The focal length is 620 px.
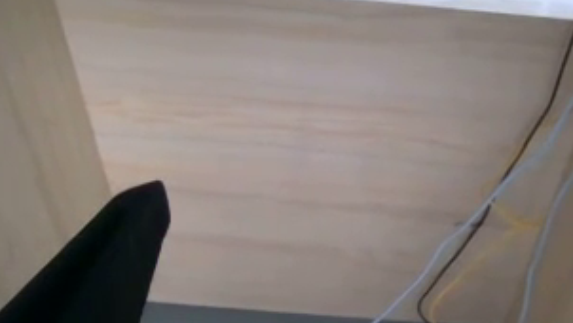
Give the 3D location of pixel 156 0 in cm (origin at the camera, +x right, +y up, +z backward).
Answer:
(-15.8, 19.9, -84.9)

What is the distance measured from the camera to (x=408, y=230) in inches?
41.35

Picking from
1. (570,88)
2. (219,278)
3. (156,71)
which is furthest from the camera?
(219,278)

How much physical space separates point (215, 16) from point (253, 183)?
11.32 inches

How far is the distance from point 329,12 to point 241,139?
246 millimetres

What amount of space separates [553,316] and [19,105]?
78.2 centimetres

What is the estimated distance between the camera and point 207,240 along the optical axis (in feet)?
3.705

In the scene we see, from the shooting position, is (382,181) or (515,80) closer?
(515,80)

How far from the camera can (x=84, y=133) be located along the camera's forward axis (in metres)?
0.963

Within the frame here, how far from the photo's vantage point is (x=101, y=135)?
100.4cm

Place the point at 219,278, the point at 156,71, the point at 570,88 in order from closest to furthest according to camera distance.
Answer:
the point at 570,88 → the point at 156,71 → the point at 219,278

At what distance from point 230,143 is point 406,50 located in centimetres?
30.6

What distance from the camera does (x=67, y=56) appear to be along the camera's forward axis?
903mm

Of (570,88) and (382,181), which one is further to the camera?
(382,181)

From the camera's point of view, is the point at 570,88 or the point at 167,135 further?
the point at 167,135

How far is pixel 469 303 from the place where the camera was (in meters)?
1.135

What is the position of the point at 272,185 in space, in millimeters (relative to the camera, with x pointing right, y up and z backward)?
(-18, -41, -1026)

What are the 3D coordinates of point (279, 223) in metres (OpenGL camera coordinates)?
(-0.007, -0.108, -1.081)

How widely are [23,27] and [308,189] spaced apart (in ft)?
1.479

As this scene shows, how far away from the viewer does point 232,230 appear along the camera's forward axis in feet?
3.630

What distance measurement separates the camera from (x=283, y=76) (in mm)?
892

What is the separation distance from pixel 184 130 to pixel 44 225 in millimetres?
237

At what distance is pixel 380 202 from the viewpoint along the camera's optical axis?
101.6 centimetres
